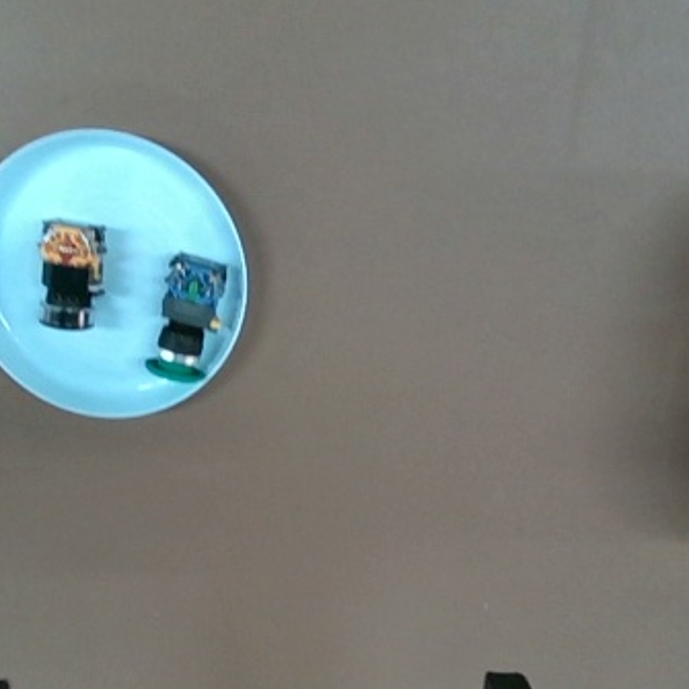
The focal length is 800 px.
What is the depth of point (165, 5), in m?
0.47
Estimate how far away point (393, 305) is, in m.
0.52
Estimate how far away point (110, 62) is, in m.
0.48
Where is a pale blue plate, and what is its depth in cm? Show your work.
Pixel: (118, 179)
Edges: (102, 130), (102, 416)
Apparent size = 416 - 130 = 286 px
Physical size ~ 18.4 cm
Depth = focal length * physical size / apparent size = 800 * 18.4 / 286 = 51.5 cm
